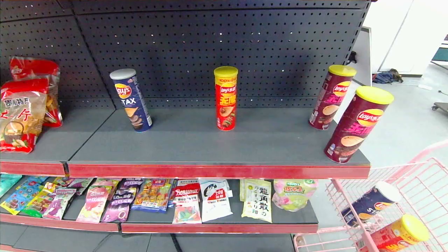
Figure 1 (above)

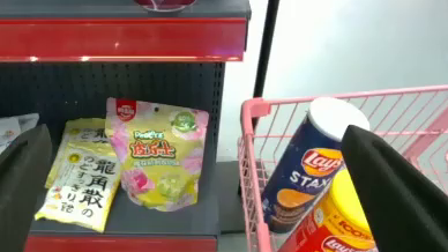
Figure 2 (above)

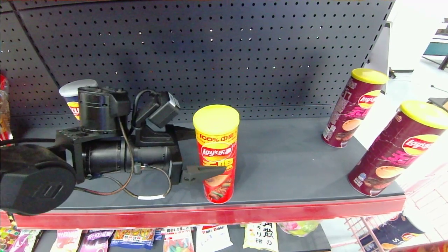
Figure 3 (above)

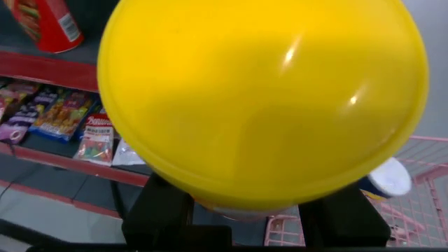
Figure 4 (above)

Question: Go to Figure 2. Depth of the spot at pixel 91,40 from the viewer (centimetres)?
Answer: 36.0 centimetres

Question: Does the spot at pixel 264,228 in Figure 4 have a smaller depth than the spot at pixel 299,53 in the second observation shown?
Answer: Yes

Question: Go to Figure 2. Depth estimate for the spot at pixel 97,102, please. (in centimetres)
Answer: 80.4 centimetres

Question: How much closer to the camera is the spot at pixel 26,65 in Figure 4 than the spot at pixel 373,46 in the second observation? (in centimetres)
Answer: 181.6 centimetres

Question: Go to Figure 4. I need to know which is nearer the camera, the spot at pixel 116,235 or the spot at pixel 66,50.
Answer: The spot at pixel 66,50

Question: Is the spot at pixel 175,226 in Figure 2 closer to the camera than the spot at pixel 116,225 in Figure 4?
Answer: Yes

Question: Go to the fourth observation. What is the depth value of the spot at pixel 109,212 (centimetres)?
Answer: 105.1 centimetres

